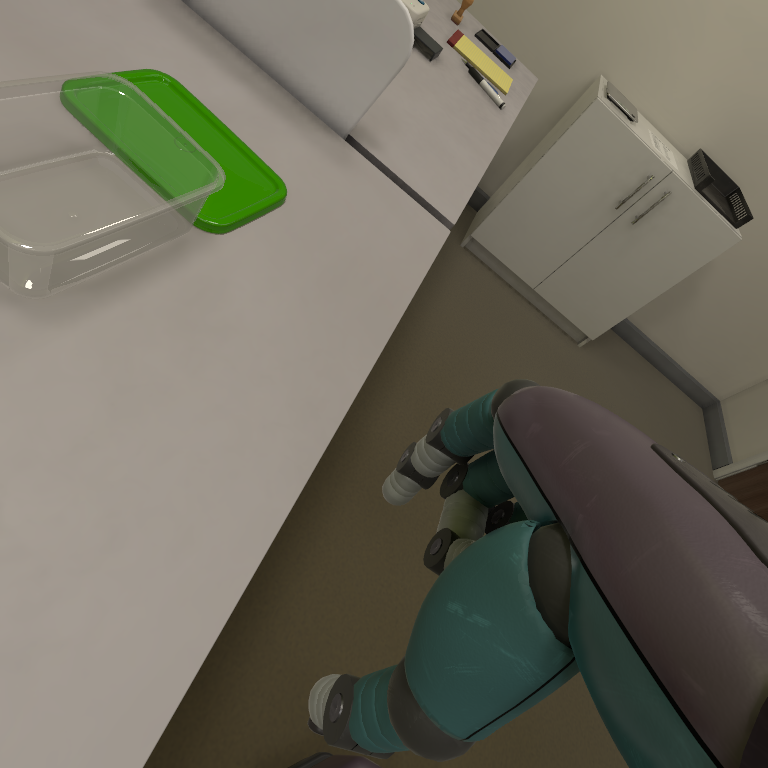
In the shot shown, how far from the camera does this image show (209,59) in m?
0.692

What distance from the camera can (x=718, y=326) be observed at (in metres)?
2.626

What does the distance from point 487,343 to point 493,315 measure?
0.202m

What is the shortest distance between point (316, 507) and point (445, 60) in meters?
1.177

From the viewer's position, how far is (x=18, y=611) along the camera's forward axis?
0.297m

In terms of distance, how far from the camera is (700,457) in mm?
2619

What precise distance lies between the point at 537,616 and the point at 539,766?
1.530 m

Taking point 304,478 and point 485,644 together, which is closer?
point 485,644

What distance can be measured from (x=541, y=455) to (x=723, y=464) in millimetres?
3053

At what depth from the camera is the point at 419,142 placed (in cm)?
92.3

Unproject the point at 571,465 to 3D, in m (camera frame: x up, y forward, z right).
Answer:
(-0.016, 0.099, 0.038)

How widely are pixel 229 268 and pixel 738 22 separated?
2370 mm

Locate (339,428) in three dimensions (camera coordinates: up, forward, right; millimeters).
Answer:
(-130, 1445, -130)

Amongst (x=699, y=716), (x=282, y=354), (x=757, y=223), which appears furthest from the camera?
(x=757, y=223)

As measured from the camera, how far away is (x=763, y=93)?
197.5cm

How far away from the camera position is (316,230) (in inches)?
24.79

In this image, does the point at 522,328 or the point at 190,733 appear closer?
the point at 190,733

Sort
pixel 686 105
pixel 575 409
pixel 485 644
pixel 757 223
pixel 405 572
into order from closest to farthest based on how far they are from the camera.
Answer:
pixel 485 644 < pixel 575 409 < pixel 405 572 < pixel 686 105 < pixel 757 223

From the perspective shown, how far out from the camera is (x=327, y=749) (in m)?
1.019

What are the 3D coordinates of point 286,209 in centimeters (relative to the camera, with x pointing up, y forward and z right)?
(21.8, 61.9, -12.2)

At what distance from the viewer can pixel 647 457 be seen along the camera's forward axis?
98mm

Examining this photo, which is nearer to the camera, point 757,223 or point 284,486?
point 284,486

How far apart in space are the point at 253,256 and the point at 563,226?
1910 mm
